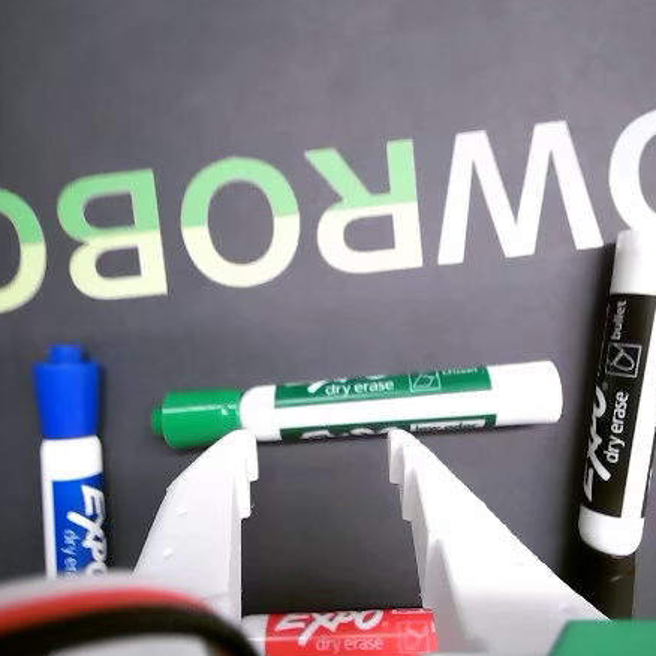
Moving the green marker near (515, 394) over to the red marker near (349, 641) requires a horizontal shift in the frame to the left.
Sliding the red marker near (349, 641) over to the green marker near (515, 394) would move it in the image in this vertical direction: up.
